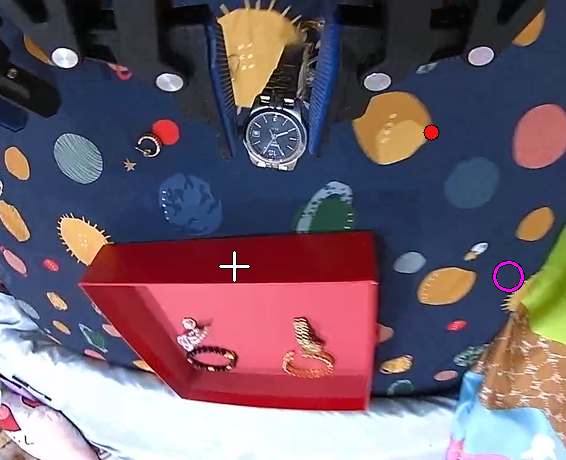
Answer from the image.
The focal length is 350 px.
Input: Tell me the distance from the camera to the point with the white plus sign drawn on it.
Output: ~246 millimetres
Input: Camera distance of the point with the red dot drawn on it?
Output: ~194 millimetres
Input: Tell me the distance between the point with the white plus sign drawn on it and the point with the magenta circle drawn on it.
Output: ~238 millimetres
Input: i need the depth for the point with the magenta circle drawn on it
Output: ~264 millimetres
